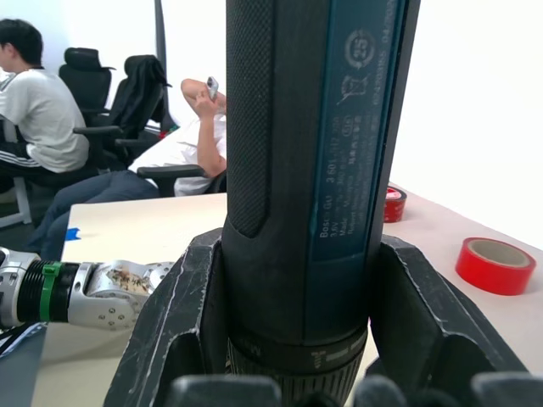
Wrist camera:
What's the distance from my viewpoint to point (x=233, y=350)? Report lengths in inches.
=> 3.3 inches.
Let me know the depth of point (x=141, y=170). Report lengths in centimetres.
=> 117.5 centimetres.
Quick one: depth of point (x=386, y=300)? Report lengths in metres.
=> 0.073 metres.
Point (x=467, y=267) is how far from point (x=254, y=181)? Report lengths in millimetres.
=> 536 millimetres.
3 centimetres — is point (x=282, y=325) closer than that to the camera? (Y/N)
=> N.
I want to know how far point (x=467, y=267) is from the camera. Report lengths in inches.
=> 19.5 inches.
